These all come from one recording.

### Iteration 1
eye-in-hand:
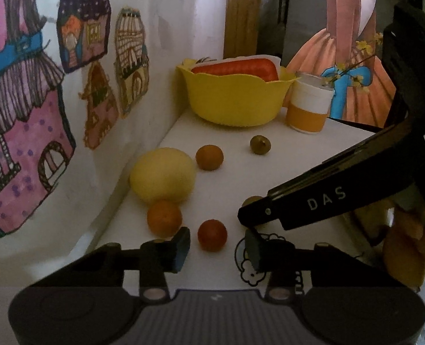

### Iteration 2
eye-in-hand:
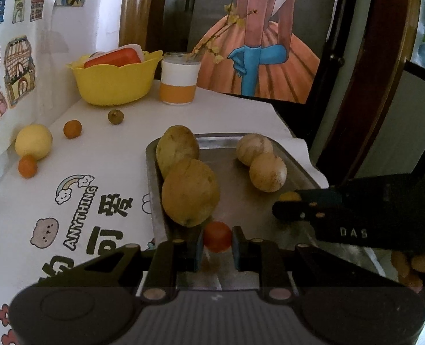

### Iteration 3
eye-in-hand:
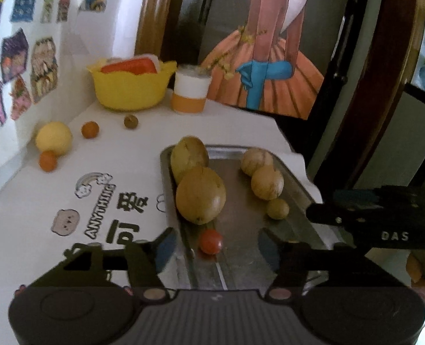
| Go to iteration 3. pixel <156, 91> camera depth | 0.429 m |

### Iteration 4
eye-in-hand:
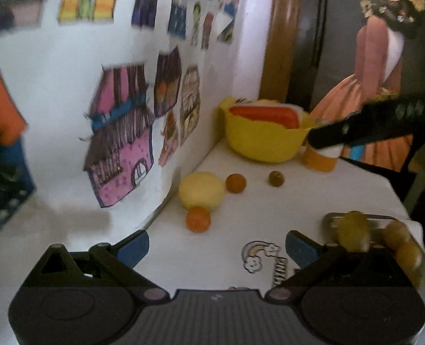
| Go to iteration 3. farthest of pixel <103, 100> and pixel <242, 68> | pixel <242, 68> |

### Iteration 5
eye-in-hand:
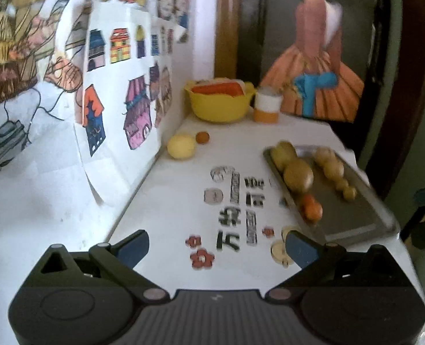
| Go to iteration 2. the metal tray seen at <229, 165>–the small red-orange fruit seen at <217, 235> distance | 0.164 m |
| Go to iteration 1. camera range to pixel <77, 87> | 0.103 m |
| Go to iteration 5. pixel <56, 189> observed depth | 0.174 m |
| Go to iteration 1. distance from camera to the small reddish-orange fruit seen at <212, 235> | 0.162 m |
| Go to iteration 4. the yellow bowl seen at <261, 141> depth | 0.390 m |
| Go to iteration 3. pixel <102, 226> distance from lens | 0.206 m |
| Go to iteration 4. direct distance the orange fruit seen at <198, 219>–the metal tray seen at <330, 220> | 0.202 m |
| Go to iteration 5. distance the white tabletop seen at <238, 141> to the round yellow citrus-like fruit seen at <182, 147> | 0.165 m |
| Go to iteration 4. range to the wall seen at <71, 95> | 0.101 m |
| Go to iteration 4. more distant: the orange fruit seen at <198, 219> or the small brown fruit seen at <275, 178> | the small brown fruit |
